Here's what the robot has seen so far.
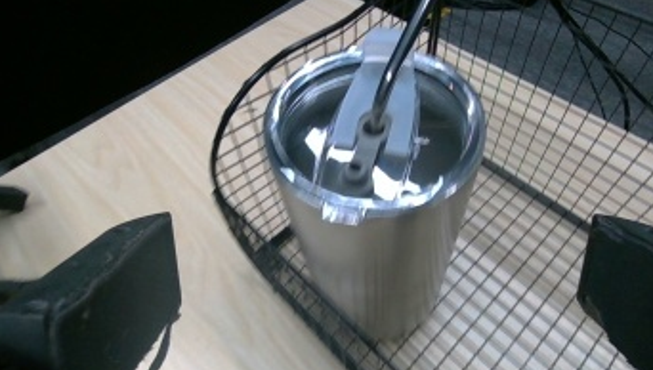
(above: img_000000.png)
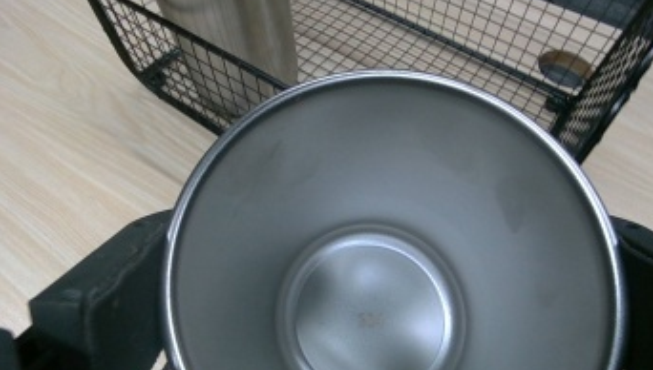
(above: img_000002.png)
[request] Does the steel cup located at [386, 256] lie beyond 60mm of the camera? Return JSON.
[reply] {"result": true}
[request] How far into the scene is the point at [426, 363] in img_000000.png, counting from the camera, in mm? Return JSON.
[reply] {"result_mm": 266}
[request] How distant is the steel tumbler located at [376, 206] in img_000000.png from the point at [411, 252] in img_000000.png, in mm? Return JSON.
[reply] {"result_mm": 37}
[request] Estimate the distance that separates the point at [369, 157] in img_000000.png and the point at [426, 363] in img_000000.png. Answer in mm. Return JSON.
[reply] {"result_mm": 173}
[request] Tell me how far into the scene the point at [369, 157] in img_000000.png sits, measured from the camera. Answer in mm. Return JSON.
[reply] {"result_mm": 160}
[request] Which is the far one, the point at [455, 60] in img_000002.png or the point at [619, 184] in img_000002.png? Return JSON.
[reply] {"result": "point at [455, 60] in img_000002.png"}
